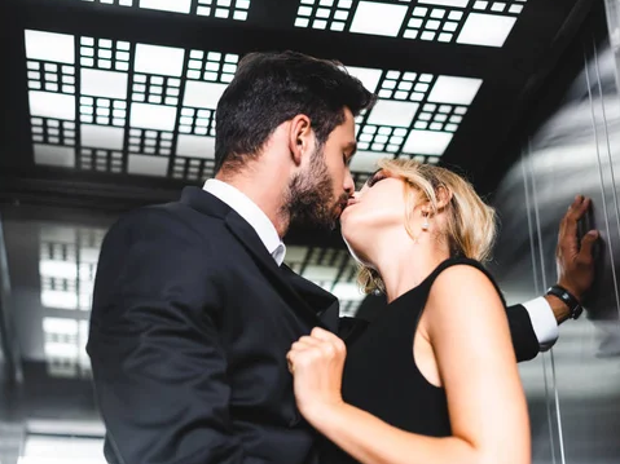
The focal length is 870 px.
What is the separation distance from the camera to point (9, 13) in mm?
2640

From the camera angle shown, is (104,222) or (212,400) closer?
(212,400)

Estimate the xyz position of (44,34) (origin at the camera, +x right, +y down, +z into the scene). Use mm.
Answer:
(-839, -627, 2745)

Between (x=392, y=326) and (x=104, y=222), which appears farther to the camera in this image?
(x=104, y=222)

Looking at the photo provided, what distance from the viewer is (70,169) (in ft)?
12.1

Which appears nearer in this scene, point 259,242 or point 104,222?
point 259,242

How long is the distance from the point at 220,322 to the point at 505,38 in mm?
1555

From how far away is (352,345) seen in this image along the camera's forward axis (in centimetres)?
199

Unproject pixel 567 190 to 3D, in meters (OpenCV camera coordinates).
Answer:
(0.83, -0.13, 2.79)

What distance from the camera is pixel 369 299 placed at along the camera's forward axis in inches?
217

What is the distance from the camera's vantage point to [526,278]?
316cm

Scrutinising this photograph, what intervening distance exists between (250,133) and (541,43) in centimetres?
113

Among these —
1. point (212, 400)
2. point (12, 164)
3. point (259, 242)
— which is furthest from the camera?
point (12, 164)

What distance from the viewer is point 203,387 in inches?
59.3

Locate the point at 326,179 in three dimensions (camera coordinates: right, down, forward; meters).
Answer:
(0.04, -0.13, 2.16)

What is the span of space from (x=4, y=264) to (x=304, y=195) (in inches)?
122

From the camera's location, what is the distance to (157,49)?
2.84 meters

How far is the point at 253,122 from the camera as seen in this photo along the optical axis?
7.11 ft

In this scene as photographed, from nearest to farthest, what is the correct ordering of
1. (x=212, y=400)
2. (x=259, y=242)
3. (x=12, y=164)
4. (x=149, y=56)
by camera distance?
(x=212, y=400)
(x=259, y=242)
(x=149, y=56)
(x=12, y=164)

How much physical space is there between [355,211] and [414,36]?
712 millimetres

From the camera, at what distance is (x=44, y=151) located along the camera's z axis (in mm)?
3538

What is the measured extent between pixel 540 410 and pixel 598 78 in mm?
1155

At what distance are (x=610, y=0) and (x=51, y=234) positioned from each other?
123 inches
